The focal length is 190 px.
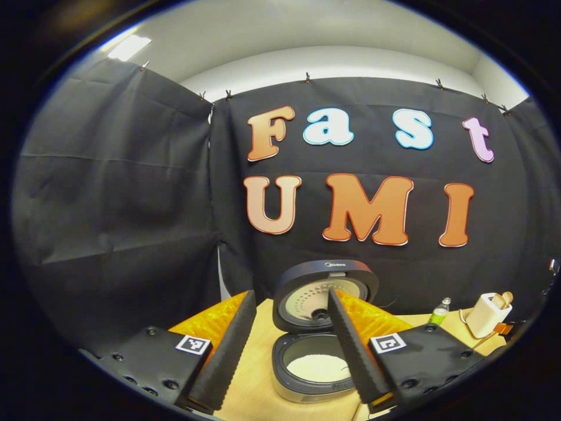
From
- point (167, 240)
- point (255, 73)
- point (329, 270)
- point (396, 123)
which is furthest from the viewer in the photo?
point (255, 73)

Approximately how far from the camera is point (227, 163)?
0.998 m

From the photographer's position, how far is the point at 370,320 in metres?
0.085

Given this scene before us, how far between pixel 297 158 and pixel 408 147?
0.505 meters

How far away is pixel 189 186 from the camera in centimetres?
89.8

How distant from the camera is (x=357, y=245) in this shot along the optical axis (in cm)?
71.8

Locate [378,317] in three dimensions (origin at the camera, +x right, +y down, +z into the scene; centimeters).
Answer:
(6.0, 7.5, 8.6)

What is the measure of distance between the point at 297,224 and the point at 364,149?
0.477 metres

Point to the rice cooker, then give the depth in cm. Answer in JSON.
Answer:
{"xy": [316, 345], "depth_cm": 35.0}

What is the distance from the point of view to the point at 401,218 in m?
0.636

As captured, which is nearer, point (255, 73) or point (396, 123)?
point (396, 123)

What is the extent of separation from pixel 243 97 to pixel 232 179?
598 millimetres

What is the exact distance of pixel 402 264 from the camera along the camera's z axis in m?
0.636

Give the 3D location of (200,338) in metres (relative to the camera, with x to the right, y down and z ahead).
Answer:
(-0.044, 0.077, 0.071)

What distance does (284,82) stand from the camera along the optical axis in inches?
32.98

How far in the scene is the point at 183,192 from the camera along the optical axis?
856mm

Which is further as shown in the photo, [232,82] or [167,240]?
[232,82]

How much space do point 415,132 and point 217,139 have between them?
105.0cm
